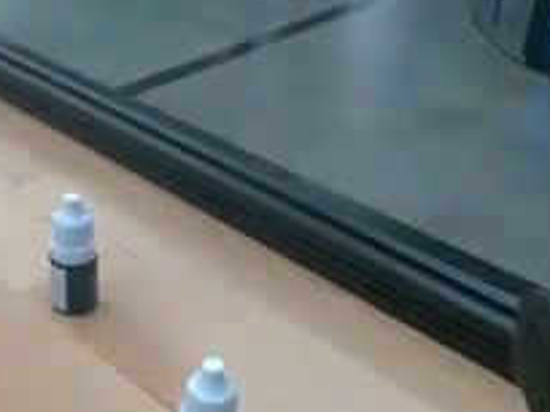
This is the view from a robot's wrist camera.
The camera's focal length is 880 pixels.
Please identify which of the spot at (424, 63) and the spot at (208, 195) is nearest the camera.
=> Should be the spot at (208, 195).
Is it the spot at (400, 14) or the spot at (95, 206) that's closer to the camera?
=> The spot at (95, 206), by the look of it.
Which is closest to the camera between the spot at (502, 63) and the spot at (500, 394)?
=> the spot at (500, 394)
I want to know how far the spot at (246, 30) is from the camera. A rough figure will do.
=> It's roughly 8 ft from the lens.
